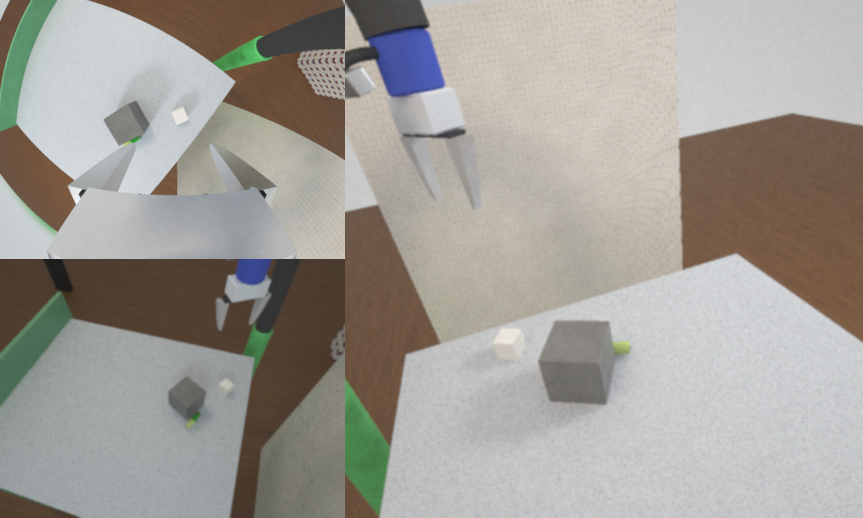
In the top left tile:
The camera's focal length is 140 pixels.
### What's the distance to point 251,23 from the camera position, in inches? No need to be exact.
Approximately 42 inches.

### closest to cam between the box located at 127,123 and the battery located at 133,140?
The box.

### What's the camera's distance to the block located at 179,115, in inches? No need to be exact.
Approximately 17 inches.

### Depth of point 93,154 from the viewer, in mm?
Approximately 525 millimetres.

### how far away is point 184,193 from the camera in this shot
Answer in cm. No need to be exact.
Approximately 94 centimetres.

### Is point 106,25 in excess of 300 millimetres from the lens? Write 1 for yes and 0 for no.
1

